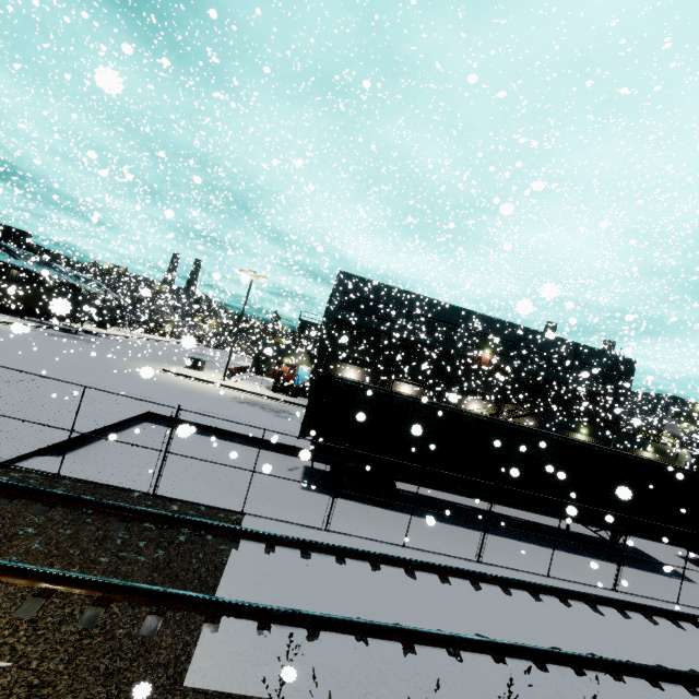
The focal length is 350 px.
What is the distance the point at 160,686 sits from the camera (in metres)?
3.95

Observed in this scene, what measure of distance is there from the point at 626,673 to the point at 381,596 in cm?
435

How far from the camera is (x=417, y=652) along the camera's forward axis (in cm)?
530

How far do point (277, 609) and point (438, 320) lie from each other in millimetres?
40536

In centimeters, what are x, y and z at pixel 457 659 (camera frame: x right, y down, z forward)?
(165, 476, 538)

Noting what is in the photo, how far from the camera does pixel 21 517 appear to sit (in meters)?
6.03

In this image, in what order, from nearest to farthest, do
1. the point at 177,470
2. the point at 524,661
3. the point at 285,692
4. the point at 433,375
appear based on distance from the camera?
1. the point at 285,692
2. the point at 524,661
3. the point at 177,470
4. the point at 433,375

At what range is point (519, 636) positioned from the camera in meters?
6.36

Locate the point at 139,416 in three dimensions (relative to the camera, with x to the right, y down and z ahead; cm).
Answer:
(-840, 268, 1397)

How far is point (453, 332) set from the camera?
1713 inches

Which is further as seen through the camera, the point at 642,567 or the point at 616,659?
the point at 642,567

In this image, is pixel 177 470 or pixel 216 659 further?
pixel 177 470

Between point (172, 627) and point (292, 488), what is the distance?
7.20 metres

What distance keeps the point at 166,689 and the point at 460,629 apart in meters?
4.67

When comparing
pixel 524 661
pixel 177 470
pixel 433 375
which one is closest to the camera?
pixel 524 661

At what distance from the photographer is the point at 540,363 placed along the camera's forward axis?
43219 millimetres

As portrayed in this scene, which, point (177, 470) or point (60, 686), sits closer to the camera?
point (60, 686)

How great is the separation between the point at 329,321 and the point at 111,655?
3771cm

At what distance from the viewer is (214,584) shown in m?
5.60

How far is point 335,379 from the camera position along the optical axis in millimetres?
12172

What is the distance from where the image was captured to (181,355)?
4784 centimetres

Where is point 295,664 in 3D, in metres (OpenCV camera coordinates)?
(-0.71, 4.14, 4.59)

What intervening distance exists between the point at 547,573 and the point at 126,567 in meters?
9.99
